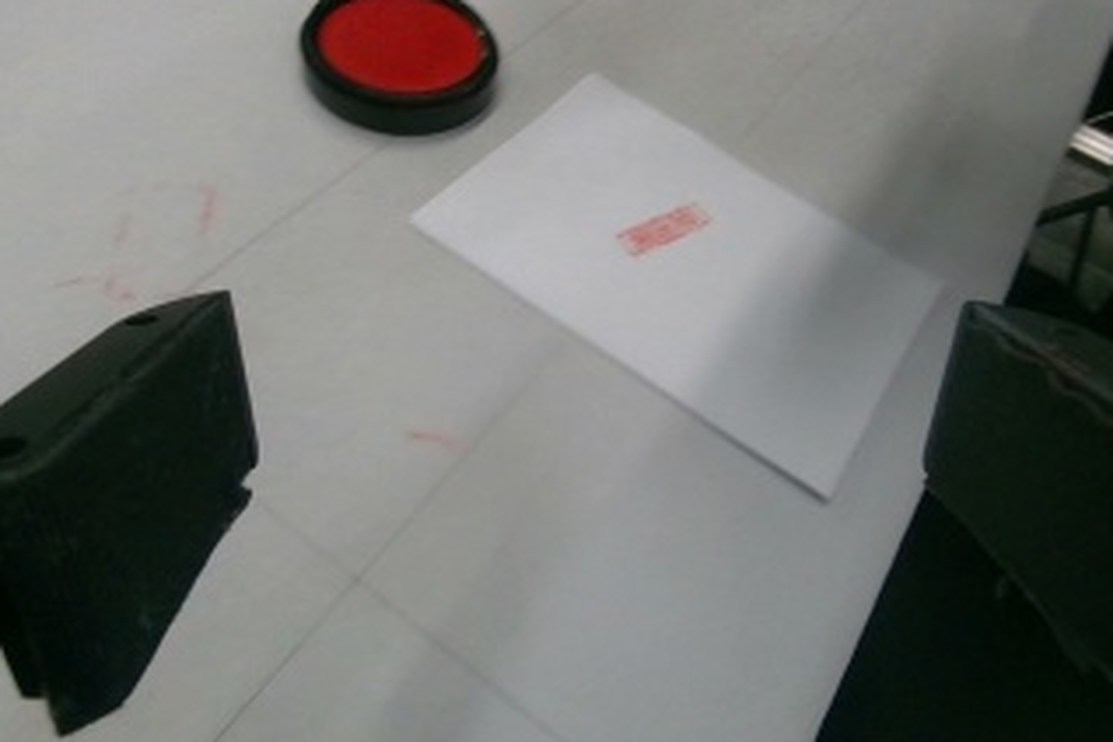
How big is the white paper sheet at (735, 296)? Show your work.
True size ≈ 14.8 cm
Edge pixels: (503, 147), (883, 391)
Size in pixels = sqrt((883 - 503)^2 + (391 - 147)^2) = 452 px
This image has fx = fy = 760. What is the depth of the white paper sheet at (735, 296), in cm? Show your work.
Depth = focal length * true size / size in pixels = 760 * 14.8 / 452 = 24.9 cm
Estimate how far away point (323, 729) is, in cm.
16.1
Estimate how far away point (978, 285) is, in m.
0.264
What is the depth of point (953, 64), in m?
0.335
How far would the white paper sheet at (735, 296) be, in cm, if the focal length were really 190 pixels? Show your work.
Depth = focal length * true size / size in pixels = 190 * 14.8 / 452 = 6.2 cm
